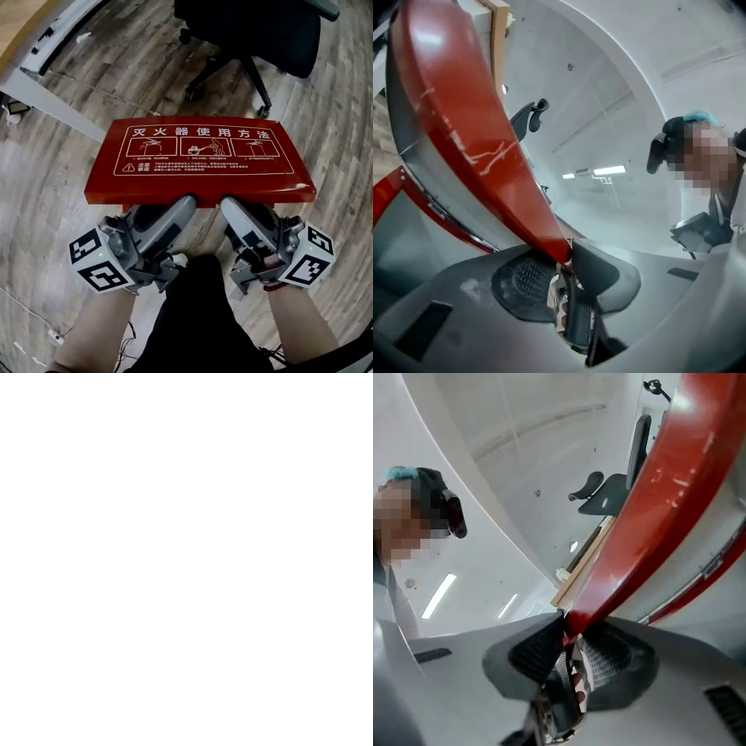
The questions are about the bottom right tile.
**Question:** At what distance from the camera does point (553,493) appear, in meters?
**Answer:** Approximately 4.183 meters

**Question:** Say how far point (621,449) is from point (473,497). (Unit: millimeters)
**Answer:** Approximately 6418 millimeters

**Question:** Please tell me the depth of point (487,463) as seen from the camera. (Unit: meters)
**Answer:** Approximately 2.064 meters

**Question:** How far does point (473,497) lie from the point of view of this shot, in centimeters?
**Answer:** Approximately 123.3 centimeters

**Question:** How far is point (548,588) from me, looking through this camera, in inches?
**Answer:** Approximately 238.2 inches

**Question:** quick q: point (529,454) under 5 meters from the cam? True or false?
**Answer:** True

